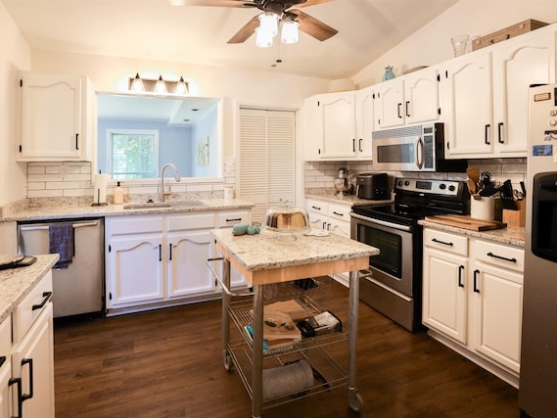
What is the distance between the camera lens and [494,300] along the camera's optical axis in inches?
82.9

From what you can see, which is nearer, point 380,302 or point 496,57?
point 496,57

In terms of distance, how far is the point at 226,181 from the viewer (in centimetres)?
410

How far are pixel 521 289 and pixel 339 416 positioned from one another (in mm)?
1219

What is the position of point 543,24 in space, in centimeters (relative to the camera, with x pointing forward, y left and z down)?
(231, -176, -122)

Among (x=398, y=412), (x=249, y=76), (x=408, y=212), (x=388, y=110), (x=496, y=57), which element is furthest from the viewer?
(x=249, y=76)

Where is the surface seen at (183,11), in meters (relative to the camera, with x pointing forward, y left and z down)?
(2.97, 0.79, -1.64)

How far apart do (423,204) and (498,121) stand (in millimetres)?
1097

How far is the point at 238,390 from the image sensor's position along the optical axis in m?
2.09

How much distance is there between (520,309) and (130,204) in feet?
11.1

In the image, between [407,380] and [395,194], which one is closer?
[407,380]

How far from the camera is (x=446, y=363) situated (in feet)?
7.61

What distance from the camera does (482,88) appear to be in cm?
248

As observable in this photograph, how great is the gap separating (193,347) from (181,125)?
5758 mm

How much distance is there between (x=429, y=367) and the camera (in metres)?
2.28

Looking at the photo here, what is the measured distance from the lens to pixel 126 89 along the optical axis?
3622mm

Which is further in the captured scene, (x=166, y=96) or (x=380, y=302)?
(x=166, y=96)

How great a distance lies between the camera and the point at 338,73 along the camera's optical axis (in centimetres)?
445

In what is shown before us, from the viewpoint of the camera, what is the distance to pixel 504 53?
2331mm

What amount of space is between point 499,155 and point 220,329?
8.03 ft

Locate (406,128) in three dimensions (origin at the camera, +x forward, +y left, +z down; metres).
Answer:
(3.17, -1.16, -0.72)

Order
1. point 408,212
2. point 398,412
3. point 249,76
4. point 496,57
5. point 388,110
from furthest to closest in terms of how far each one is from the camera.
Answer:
point 249,76, point 388,110, point 408,212, point 496,57, point 398,412

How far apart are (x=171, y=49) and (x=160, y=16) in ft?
1.82
